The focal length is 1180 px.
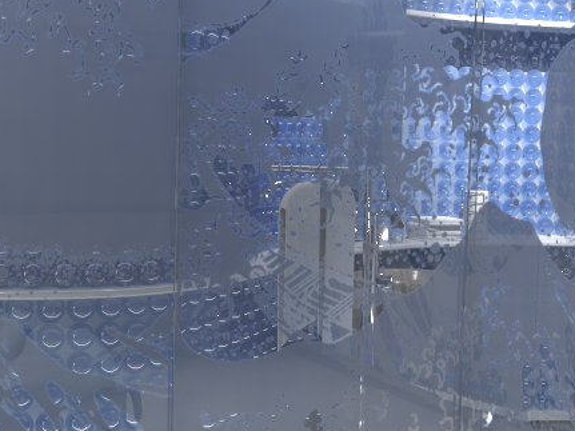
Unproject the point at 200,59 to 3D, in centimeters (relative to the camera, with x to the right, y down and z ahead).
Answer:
(-26, -47, 359)

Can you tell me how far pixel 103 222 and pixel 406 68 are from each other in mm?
1131

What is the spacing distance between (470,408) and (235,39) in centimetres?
153

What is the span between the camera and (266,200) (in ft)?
12.2

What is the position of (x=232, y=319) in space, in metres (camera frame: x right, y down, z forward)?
(-0.17, 0.33, 3.71)

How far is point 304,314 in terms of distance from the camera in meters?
3.82

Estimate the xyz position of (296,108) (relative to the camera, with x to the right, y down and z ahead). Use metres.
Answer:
(0.03, -0.34, 3.74)

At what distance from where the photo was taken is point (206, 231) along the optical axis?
364 cm

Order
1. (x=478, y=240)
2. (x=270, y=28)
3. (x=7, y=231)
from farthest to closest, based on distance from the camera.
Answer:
(x=478, y=240) > (x=270, y=28) > (x=7, y=231)

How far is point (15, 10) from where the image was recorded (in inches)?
132

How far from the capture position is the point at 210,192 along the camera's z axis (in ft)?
11.9

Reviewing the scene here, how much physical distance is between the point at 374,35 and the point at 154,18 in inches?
29.2

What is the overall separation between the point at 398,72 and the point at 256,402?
1169 mm

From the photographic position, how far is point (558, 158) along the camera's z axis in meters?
4.19

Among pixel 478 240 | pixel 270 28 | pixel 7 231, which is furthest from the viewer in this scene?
pixel 478 240

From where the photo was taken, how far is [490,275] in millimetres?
4098

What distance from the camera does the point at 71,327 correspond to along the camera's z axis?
3.51 m

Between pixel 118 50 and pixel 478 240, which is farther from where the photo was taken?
pixel 478 240

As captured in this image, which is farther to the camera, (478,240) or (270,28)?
(478,240)

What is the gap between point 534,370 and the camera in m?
4.22

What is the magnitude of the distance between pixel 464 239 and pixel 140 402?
1.25 metres

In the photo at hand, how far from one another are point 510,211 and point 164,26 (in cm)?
139

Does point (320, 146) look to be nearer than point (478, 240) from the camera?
Yes
